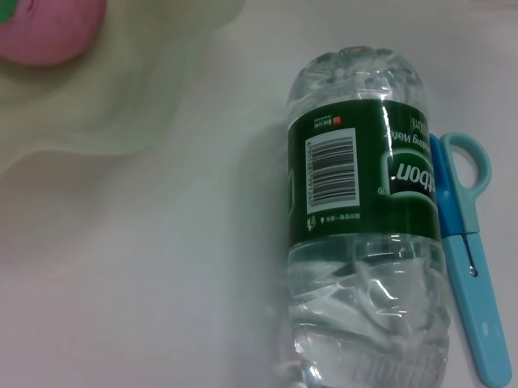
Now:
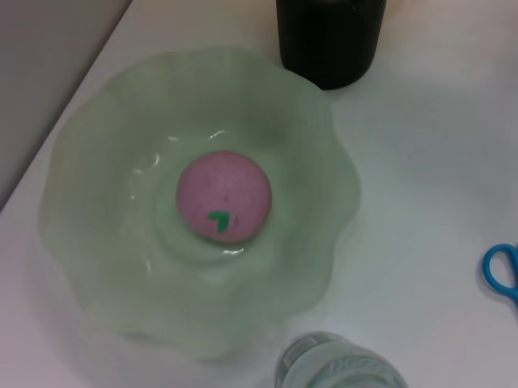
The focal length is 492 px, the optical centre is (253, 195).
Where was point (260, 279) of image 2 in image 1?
[71, 135]
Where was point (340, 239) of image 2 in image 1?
[207, 100]
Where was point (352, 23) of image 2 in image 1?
out of view
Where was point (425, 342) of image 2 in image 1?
hidden
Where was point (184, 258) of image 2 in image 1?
out of view
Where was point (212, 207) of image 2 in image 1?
out of view
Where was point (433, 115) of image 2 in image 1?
out of view
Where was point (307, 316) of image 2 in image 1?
[138, 198]
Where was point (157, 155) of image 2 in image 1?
out of view
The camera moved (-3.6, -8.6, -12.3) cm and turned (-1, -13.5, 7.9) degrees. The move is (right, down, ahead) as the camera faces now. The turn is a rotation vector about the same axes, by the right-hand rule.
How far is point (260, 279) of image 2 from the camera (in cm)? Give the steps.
Same point in image 1: (71, 135)
Lens distortion: small
Corrected for the turn = (71, 135) rotated by (1, 13.5, -7.9) degrees = (187, 146)
Shift in y = 146 − 279 = -133 px
Pixels from centre = 146 − 195 = -49 px
Depth = (focal length × move down − pixels from centre × move ahead) ÷ shift = (492 × (-8.6) − (-49) × (-12.3)) ÷ (-133) = (-4231.2 − 602.7) ÷ (-133) = -4833.9 ÷ (-133) = 36.3 cm
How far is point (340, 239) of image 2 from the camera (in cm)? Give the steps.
Same point in image 1: (207, 100)
Lens distortion: small
Corrected for the turn = (207, 100) rotated by (1, 13.5, -7.9) degrees = (310, 90)
Shift in y = 90 − 239 = -149 px
Pixels from centre = 90 − 195 = -105 px
Depth = (focal length × move down − pixels from centre × move ahead) ÷ shift = (492 × (-8.6) − (-105) × (-12.3)) ÷ (-149) = (-4231.2 − 1291.5) ÷ (-149) = -5522.7 ÷ (-149) = 37.1 cm
